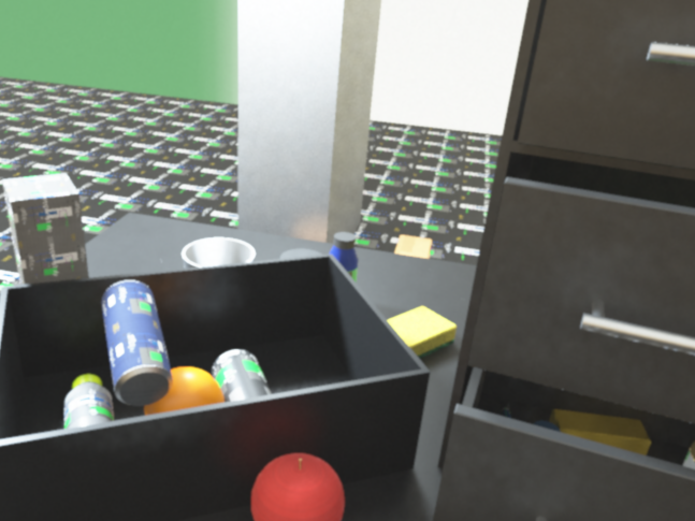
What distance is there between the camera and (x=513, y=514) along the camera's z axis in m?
0.502

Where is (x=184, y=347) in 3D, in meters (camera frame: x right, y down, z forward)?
(-0.202, 0.108, 0.788)

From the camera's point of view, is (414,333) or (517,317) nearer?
(517,317)

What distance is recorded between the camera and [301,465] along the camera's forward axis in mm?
536

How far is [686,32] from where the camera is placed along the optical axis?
0.437m

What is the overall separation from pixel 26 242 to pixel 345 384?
378 mm

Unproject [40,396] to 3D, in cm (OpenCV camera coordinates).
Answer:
(-34.1, 15.1, 69.7)

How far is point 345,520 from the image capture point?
23.09 inches

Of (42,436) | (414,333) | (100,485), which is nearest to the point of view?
(42,436)

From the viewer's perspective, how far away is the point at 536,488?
19.12 inches

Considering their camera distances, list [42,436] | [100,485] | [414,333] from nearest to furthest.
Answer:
[42,436], [100,485], [414,333]

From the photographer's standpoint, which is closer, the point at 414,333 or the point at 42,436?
the point at 42,436

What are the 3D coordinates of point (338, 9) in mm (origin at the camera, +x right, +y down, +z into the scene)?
(-28, -764, 1989)

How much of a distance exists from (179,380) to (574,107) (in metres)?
0.422

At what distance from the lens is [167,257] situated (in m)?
1.036

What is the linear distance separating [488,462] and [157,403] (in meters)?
0.314

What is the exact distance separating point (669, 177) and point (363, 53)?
1988 mm

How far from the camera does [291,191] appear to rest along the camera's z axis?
2.268 metres

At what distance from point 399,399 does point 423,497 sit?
104 millimetres

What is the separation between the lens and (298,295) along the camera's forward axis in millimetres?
818

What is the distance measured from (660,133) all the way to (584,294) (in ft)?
0.405

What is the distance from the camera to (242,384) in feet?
2.183
